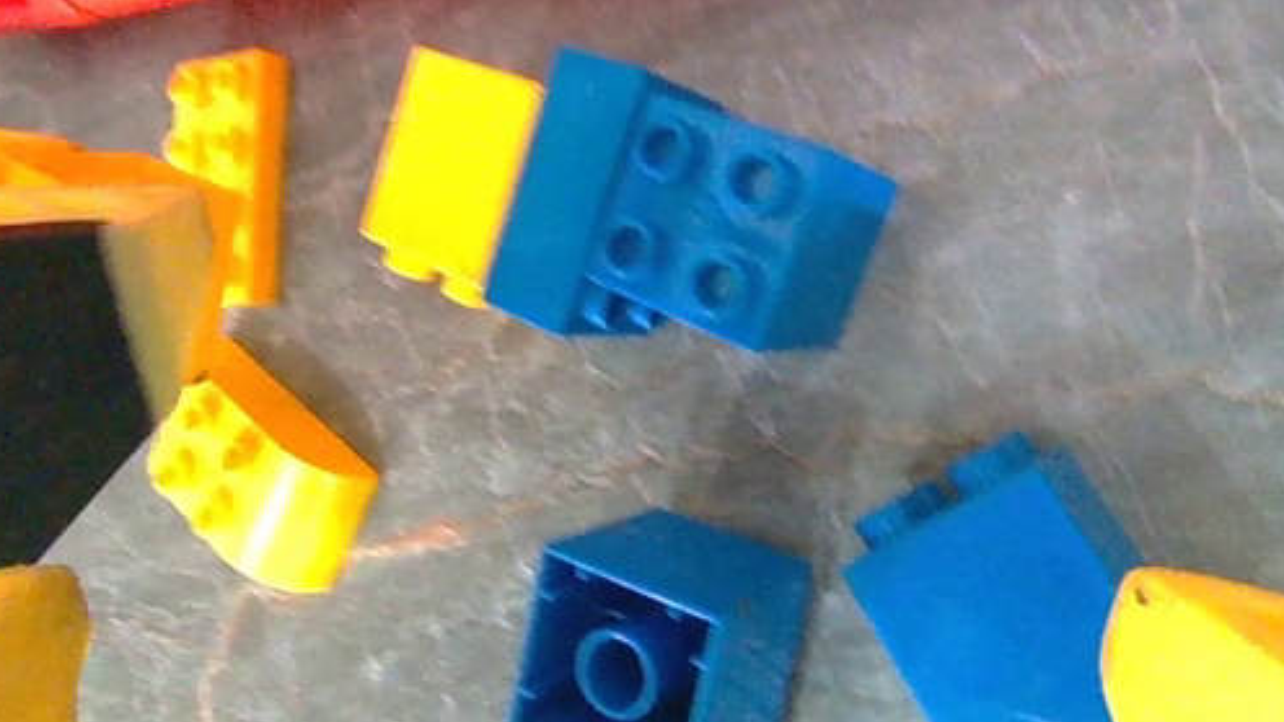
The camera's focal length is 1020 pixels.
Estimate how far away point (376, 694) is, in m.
0.228
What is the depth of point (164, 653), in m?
0.267
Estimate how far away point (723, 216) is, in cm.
15.1
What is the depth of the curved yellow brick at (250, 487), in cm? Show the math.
Actual size ≈ 3.6 cm
Endpoints: (204, 539), (315, 416)
Apparent size = √((315 − 204)² + (539 − 416)²) = 166 px
Distance from the camera = focal length × actual size / apparent size = 1020 × 3.6 / 166 = 22.1 cm
